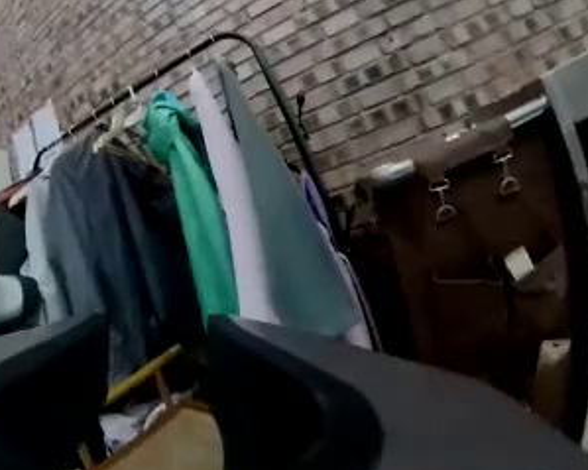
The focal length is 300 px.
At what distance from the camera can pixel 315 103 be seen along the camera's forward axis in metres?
0.87

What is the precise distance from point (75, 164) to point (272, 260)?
1.933ft

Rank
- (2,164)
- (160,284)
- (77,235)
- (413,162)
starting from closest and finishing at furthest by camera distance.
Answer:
1. (413,162)
2. (77,235)
3. (160,284)
4. (2,164)

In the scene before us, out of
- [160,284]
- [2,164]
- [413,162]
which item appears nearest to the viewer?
[413,162]

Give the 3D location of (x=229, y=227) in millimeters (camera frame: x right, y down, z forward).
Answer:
(-109, -12, 515)

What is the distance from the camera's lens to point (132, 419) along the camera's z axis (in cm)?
95.7

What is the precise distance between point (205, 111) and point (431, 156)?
386mm

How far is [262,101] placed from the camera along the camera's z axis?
89.3cm

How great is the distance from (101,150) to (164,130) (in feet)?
0.67

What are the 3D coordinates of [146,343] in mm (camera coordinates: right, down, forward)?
(-383, 321, 759)

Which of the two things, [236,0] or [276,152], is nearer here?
[276,152]

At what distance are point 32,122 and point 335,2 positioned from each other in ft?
5.09

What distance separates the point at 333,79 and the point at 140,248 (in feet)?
2.47

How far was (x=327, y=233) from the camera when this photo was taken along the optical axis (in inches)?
26.24

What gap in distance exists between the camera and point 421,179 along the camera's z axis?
1.564 feet

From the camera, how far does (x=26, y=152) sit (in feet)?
3.65

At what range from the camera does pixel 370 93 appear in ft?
2.76

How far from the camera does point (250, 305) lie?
0.52 m

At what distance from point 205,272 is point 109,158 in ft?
1.61

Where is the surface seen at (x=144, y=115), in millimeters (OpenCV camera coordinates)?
(-330, -277, 587)

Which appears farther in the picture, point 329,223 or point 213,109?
point 329,223

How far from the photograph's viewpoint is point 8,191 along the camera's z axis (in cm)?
68.1
